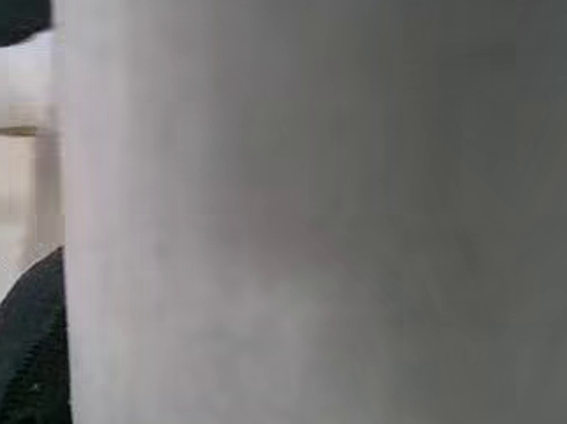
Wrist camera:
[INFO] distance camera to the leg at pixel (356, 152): 4.6 cm
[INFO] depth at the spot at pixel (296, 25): 4.3 cm
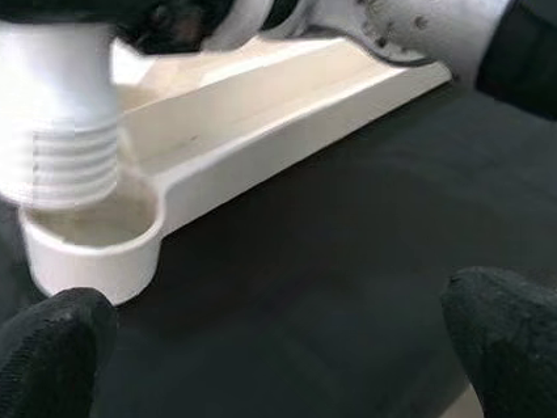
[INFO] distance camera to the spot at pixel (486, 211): 39.6 cm
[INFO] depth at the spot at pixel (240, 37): 18.7 cm
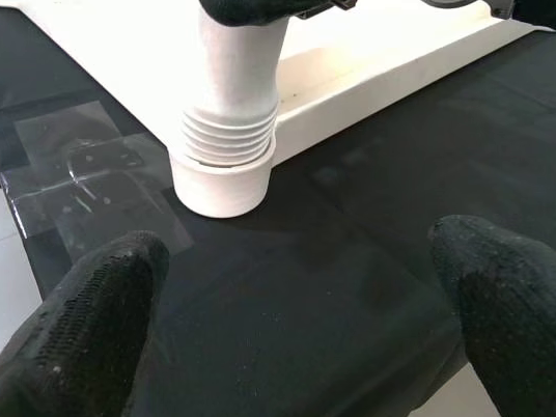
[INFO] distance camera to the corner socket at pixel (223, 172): 23.9 cm
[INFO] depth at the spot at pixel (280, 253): 25.9 cm
